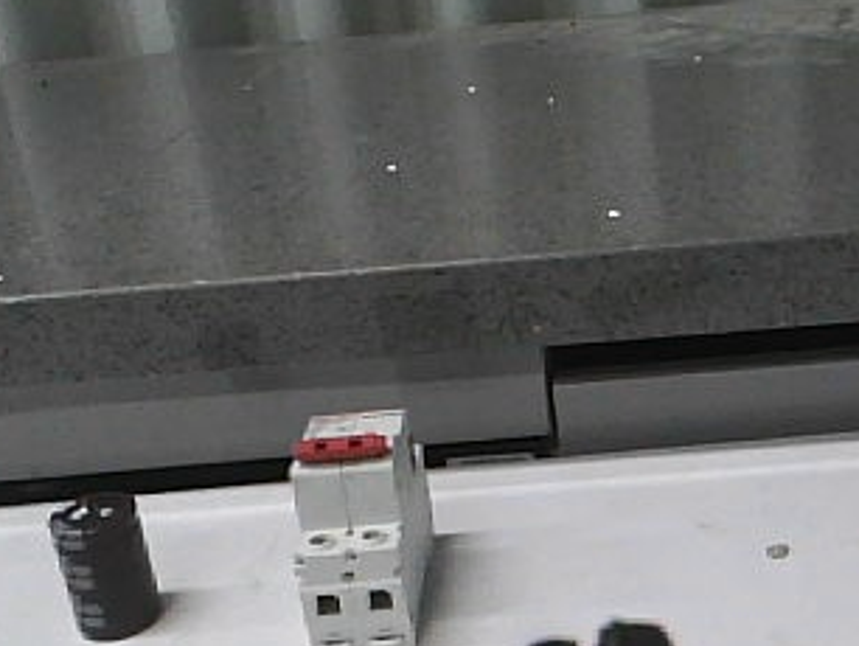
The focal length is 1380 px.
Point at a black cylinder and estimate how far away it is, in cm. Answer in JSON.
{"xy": [102, 554], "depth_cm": 48.7}
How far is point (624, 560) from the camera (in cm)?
51.7
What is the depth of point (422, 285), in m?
0.56
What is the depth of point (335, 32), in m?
1.08
